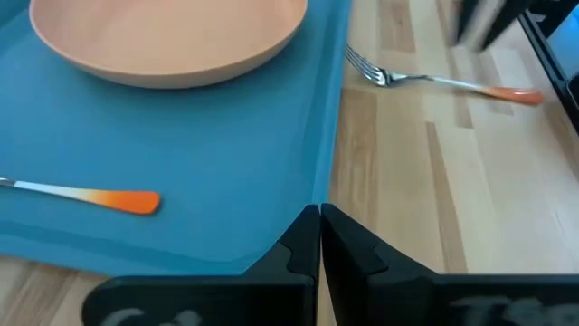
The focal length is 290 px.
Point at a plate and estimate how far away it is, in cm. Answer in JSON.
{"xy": [147, 43], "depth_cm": 29.0}
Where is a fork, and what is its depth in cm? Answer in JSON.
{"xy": [384, 78], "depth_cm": 29.7}
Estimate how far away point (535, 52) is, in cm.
35.5
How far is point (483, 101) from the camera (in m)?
0.295
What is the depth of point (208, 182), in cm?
21.3
